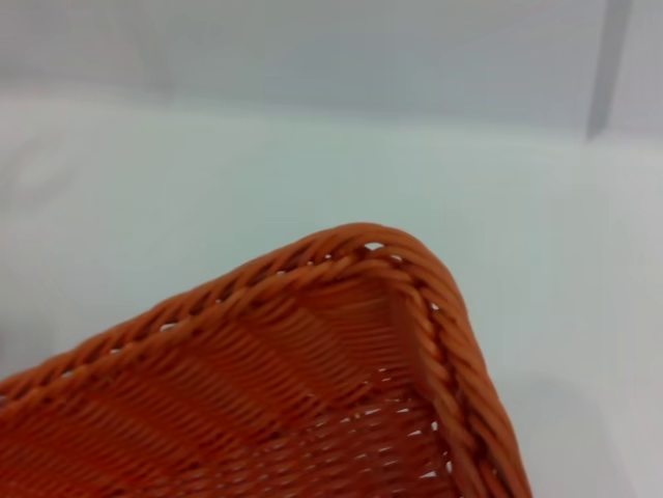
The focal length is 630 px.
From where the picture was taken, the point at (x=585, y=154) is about 0.464 metres away.
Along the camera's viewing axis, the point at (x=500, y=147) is 0.484 metres out.
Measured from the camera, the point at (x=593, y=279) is 0.407 metres away.
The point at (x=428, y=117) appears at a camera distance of 0.504 metres.
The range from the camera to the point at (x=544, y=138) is 0.476 metres.
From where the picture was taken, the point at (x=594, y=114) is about 0.458 metres away.
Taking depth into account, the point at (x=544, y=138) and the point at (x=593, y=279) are 0.124 metres apart.
